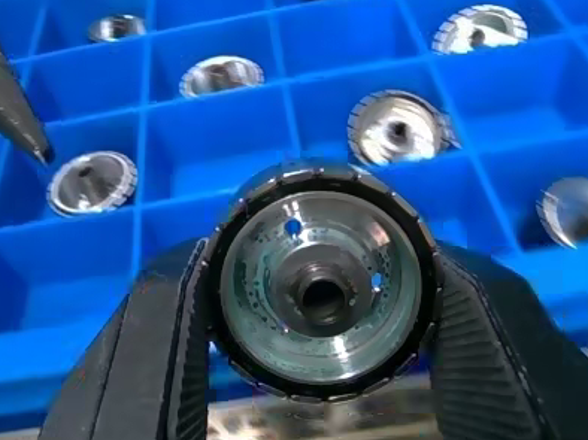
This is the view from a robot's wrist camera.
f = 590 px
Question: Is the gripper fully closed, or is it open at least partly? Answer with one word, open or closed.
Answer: Open

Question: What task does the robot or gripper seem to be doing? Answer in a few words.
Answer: Sorting round metal parts in a divided tray

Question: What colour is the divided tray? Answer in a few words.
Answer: Bright blue

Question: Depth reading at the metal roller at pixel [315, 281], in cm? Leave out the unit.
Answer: 9.5

